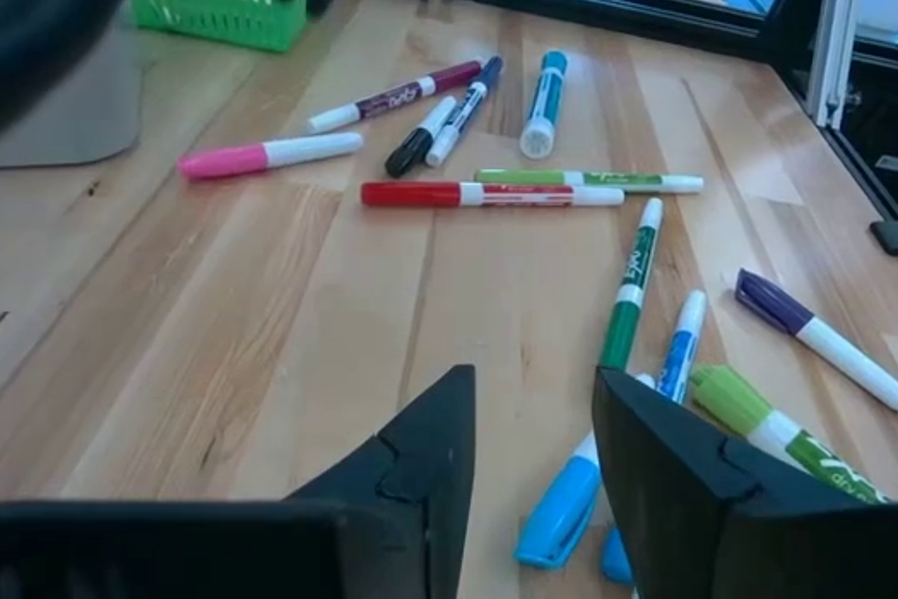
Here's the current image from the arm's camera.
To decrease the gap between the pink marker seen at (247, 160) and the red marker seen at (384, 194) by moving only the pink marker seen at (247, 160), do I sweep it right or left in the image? Right.
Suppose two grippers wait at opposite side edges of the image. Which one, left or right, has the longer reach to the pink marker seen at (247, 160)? Right.
